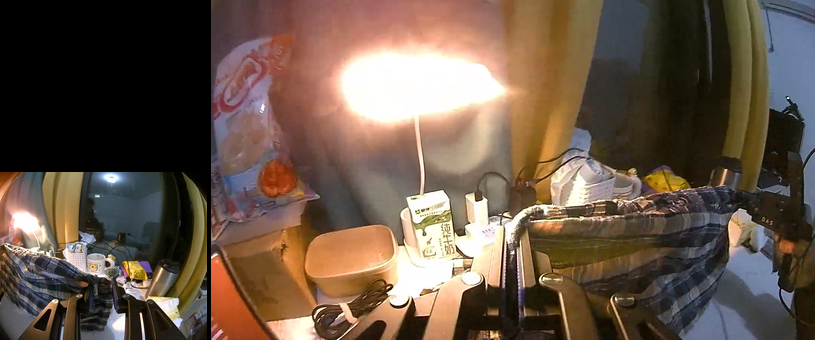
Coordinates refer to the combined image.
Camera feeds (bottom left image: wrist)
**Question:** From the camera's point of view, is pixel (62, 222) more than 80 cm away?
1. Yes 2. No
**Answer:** 2

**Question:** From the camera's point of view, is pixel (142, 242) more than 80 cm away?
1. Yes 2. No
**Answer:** 2

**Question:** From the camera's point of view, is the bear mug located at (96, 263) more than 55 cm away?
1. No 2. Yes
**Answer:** 1

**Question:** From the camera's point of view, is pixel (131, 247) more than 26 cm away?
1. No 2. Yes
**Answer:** 2

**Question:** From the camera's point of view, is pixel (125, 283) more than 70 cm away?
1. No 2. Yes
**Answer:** 1

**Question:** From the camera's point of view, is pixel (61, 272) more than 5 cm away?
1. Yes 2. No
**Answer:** 1

